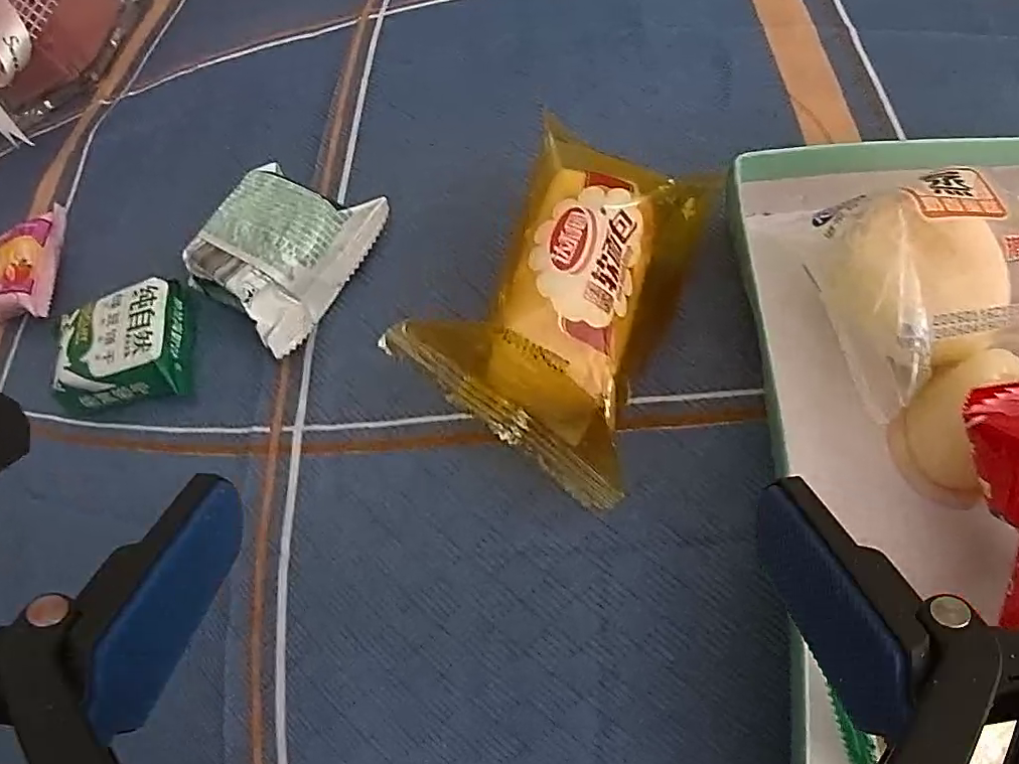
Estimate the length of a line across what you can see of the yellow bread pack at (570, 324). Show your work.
Actual size ≈ 9.1 cm
Edges: (492, 430), (678, 179)
Apparent size = sqrt((678 - 492)^2 + (430 - 179)^2) = 312 px
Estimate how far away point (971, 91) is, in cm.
20.8
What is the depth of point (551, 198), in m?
0.174
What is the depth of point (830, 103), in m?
0.223
